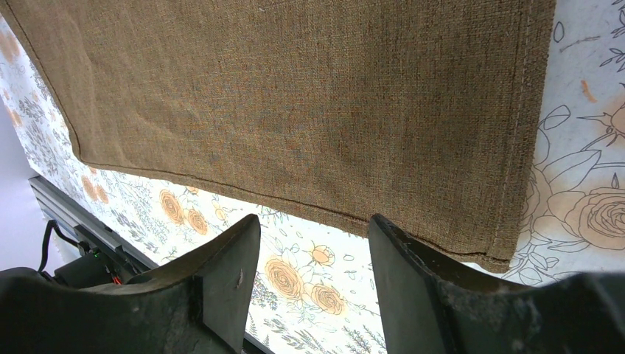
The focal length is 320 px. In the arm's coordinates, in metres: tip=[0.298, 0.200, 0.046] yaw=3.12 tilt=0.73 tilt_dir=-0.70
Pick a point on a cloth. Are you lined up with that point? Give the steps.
Cloth: at (337, 110)
Spot straight below the gripper: (356, 187)
Offset right in the picture ≈ -0.013 m
Offset up in the picture ≈ 0.042 m
Picture right, in the arm's axes = (cos(yaw), sin(yaw)) = (cos(3.12), sin(3.12)) = (-1.000, 0.022)
Picture up, in the arm's axes = (-sin(yaw), cos(yaw)) = (-0.022, -1.000)
Move = offset right × picture right + offset up × picture up = -0.013 × (-1.000, 0.022) + 0.042 × (-0.022, -1.000) = (0.012, -0.042) m
Goal = tip + move = (0.298, 0.200) + (0.012, -0.042) = (0.310, 0.158) m
Length of the move = √(0.012² + (-0.042)²) = 0.044 m
Lined up (within 0.02 m)? 0.044 ≥ 0.02, so no
